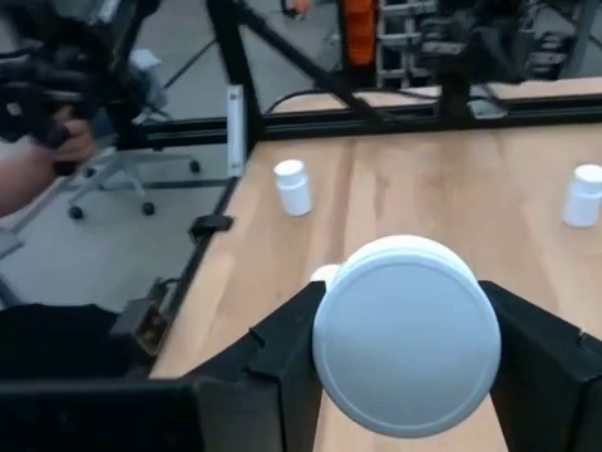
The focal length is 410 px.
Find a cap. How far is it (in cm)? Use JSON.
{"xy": [405, 328], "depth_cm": 7.6}
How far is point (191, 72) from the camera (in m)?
3.25
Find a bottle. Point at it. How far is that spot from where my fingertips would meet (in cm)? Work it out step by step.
Where the fingertips would meet: at (398, 296), depth ≈ 10.9 cm
Bottle: at (587, 190), depth ≈ 46.9 cm
Ahead = object depth − fingertip depth = 46.9 − 10.9 = 36.0 cm
Right of the fingertips ≈ 25.4 cm
Down from the fingertips ≈ -6.1 cm
Total distance = √(ahead² + right² + down²) = √(36.0² + 25.4² + (-6.1)²) = 44.5 cm
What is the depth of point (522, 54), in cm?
45.4
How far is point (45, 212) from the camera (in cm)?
206.0
